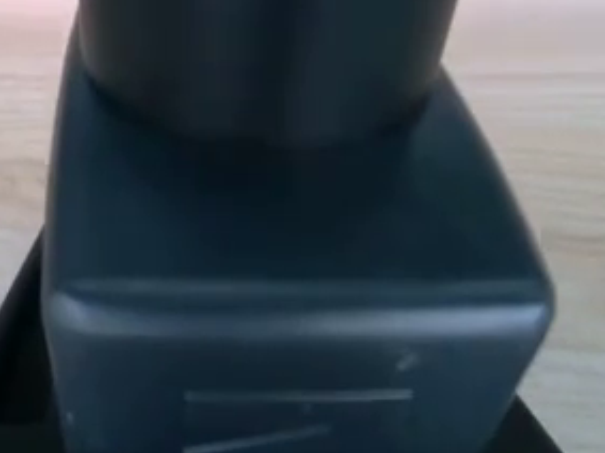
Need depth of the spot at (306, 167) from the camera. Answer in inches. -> 2.4in
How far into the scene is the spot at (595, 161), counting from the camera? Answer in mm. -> 234mm
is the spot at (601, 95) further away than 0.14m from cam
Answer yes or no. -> yes
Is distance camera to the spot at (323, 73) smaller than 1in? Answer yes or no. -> no
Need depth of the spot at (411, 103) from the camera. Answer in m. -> 0.068m
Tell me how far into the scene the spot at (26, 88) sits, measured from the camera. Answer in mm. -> 252mm
